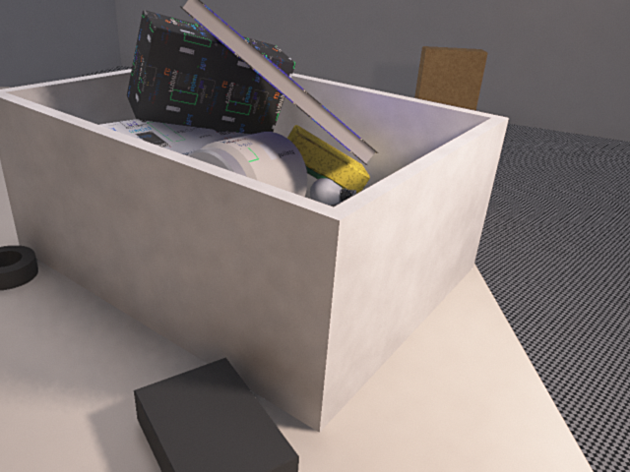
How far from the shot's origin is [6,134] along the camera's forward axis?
50.6 cm

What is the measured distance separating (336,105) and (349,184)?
4.53 inches

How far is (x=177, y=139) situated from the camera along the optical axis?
54.2 cm

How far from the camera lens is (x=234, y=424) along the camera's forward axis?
35.0 centimetres

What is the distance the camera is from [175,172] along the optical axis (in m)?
0.38

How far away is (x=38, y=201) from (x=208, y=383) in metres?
0.27

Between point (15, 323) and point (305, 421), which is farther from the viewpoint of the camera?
point (15, 323)

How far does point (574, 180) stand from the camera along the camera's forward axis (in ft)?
8.64

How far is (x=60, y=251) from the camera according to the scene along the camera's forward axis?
52.6 centimetres

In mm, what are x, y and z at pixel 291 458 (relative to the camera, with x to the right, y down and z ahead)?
(-14, 136, 330)

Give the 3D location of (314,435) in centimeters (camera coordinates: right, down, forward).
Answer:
(0.0, 14.2, 38.4)

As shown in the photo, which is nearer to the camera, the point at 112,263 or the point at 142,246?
the point at 142,246

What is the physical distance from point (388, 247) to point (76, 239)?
0.980ft

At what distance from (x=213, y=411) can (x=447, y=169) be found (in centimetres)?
25.2

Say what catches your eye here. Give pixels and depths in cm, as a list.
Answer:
- bulb [329,192]: 51.7 cm
- sponge [328,161]: 55.0 cm
- box [201,79]: 55.0 cm

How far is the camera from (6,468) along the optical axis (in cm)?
34.2

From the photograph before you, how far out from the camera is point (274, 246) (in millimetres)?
345

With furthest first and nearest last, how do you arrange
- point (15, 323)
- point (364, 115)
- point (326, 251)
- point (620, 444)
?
point (620, 444), point (364, 115), point (15, 323), point (326, 251)
